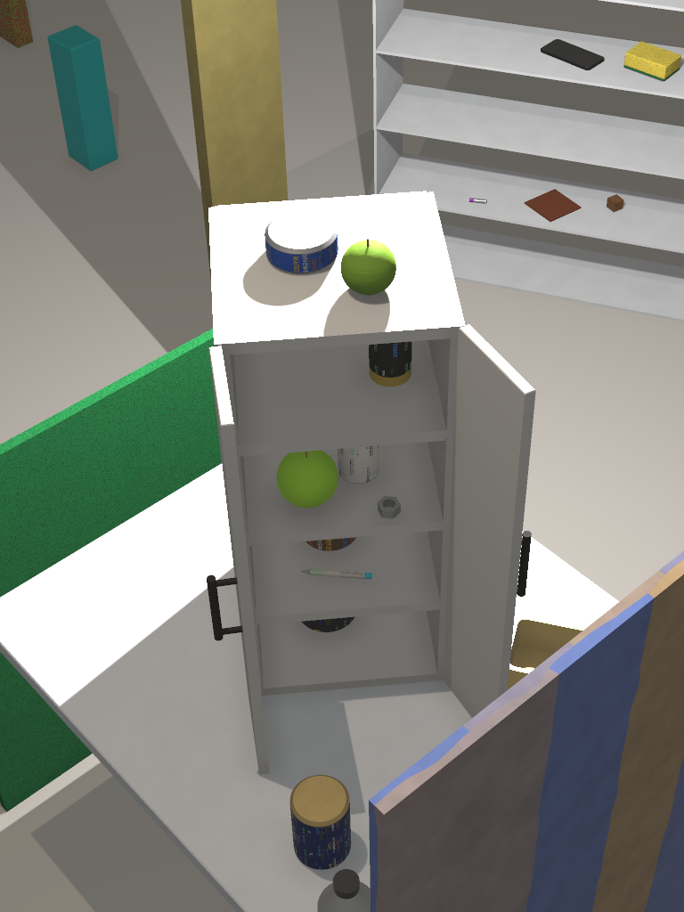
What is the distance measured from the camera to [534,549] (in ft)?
7.248

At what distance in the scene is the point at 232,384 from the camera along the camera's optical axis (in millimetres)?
1616

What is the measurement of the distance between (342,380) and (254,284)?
0.185 meters

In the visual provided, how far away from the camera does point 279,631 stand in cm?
208.3

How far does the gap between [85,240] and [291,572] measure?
2.257 meters

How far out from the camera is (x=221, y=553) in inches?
87.30

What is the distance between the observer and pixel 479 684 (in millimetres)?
1914

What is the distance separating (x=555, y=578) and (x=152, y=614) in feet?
1.989

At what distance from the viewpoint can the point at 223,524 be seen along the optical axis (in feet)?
7.422

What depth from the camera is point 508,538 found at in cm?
166.7

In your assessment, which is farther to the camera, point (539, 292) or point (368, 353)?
point (539, 292)

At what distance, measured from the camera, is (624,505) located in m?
3.211

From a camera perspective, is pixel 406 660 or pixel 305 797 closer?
pixel 305 797

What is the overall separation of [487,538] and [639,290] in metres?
2.188

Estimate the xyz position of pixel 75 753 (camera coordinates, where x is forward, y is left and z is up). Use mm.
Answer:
(2731, 508, -567)

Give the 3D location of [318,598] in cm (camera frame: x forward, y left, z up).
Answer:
(192.3, 3.2, -19.0)

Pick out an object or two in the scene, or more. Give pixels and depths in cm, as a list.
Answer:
- can [321,821]: 175.0 cm

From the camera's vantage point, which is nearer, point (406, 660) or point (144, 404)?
point (406, 660)
